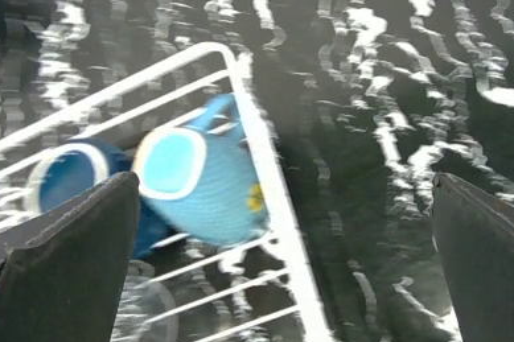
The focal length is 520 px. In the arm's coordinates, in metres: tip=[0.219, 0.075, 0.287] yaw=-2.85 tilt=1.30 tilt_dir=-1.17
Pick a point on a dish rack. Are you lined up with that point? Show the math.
Dish rack: pixel (165, 94)
Spot straight below the gripper: (426, 282)
Gap right in the image ≈ -0.236 m
Gap up in the image ≈ 0.194 m
Image right, in the arm's axes = (cos(yaw), sin(yaw)) = (cos(-2.85), sin(-2.85)) = (-0.958, -0.287)
Image up, in the arm's axes = (-sin(yaw), cos(yaw)) = (0.287, -0.958)
Move = gap right * image right + gap up * image up = -0.236 * (-0.958, -0.287) + 0.194 * (0.287, -0.958) = (0.282, -0.118) m
New position = tip + move = (0.219, 0.075) + (0.282, -0.118) = (0.501, -0.043) m
Distance to move = sqrt(0.282^2 + (-0.118)^2) = 0.306 m
Lined up (within 0.02 m)? 0.306 >= 0.02, so no
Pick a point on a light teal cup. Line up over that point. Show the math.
Light teal cup: pixel (194, 171)
Spot straight below the gripper: (426, 282)
Gap right in the image ≈ -0.122 m
Gap up in the image ≈ 0.064 m
Image right, in the arm's axes = (cos(yaw), sin(yaw)) = (cos(-2.85), sin(-2.85)) = (-0.958, -0.287)
Image up, in the arm's axes = (-sin(yaw), cos(yaw)) = (0.287, -0.958)
Move = gap right * image right + gap up * image up = -0.122 * (-0.958, -0.287) + 0.064 * (0.287, -0.958) = (0.135, -0.026) m
New position = tip + move = (0.219, 0.075) + (0.135, -0.026) = (0.354, 0.049) m
Distance to move = sqrt(0.135^2 + (-0.026)^2) = 0.137 m
Lined up to begin with (within 0.02 m)? 0.137 >= 0.02, so no
